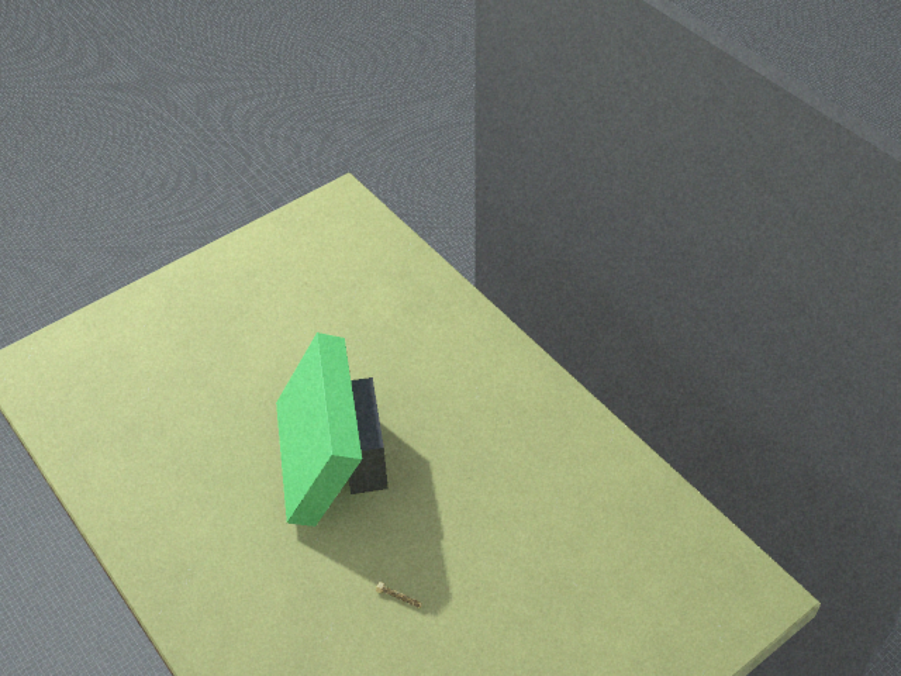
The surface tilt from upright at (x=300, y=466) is 28°.
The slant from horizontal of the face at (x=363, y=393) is 0°.
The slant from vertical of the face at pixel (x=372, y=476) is 0°.
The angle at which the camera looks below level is 49°.
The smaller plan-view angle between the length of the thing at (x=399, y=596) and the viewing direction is 63°.
